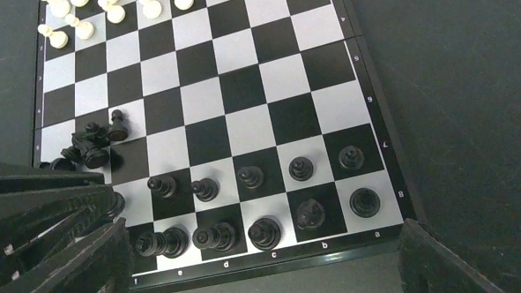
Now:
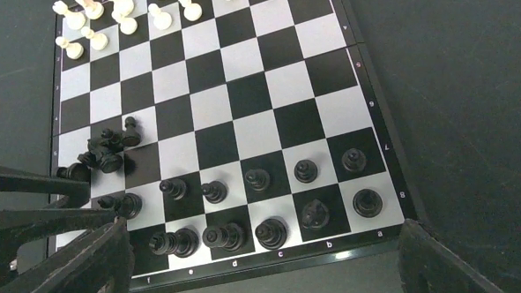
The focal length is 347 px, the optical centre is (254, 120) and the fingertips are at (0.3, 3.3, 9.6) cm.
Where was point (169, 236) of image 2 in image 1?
[157, 236]
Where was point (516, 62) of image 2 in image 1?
[518, 58]
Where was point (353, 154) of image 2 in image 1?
[351, 152]
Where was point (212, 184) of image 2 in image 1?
[203, 182]
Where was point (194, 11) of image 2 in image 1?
out of view
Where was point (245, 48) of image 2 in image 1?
[239, 39]
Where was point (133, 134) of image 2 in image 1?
[120, 128]
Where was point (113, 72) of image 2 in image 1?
[99, 63]
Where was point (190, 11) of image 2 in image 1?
[181, 0]
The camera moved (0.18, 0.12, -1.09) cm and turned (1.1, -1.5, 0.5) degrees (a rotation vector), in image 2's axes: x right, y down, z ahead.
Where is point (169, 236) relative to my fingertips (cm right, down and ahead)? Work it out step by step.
Match in image 1: (157, 236)
Lens distortion: small
With the camera's turn undone = (157, 236) rotated by (-1.1, 1.5, -0.5) degrees = (167, 243)
Disparity in y = 243 - 236 = 7 px, too small to triangulate
Depth by eye ≈ 22.4 cm
Right of the camera = (x - centre x) × depth / focal length = (169 - 254) × 22.4 / 347 = -5.5 cm
Down from the camera = (y - centre y) × depth / focal length = (236 - 120) × 22.4 / 347 = 7.5 cm
From the fingertips = (right, down, depth) - fingertips = (-5.5, 7.5, 22.4) - (0.3, 3.3, 9.6) = (-5.8, 4.2, 12.8) cm
Is that point where the fingertips would close? no
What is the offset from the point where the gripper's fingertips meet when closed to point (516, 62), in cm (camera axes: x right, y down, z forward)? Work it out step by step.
Match in image 1: (518, 58)
Lens distortion: small
With the camera's turn undone = (518, 58) rotated by (-1.1, 1.5, -0.5) degrees = (531, 61)
Disparity in x = 531 - 516 = 15 px
Pixels from centre = 531 - 254 = 277 px
Depth = (focal length × move right - pixels from centre × move ahead) / disparity = (347 × 0.18 - 277 × (-1.09)) / 15 = (62.46 - (-301.93)) / 15 = 364.39 / 15 = 24.3 cm
Right of the camera ≈ 18.6 cm
Down from the camera ≈ -4.2 cm
From the fingertips = (right, down, depth) - fingertips = (18.6, -4.2, 24.3) - (0.3, 3.3, 9.6) = (18.3, -7.5, 14.7) cm
Is that point where the fingertips would close? no
